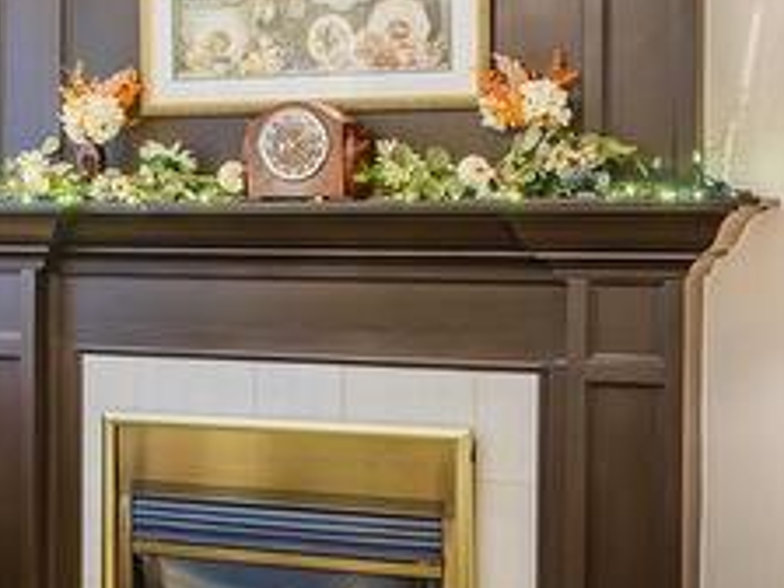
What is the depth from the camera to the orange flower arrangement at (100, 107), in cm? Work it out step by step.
Edge pixels: (81, 65), (81, 149)
Physical size parallel to the image plane ≈ 21.9 cm
Size in pixels = 149 - 65 = 84 px
Focal length ≈ 1650 px
Depth = focal length × physical size / size in pixels = 1650 × 21.9 / 84 = 430.2 cm
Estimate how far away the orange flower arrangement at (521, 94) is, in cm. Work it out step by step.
Edge pixels: (478, 93), (575, 93)
Physical size parallel to the image plane ≈ 22.5 cm
Size in pixels = 575 - 478 = 97 px
Depth = focal length × physical size / size in pixels = 1650 × 22.5 / 97 = 382.7 cm
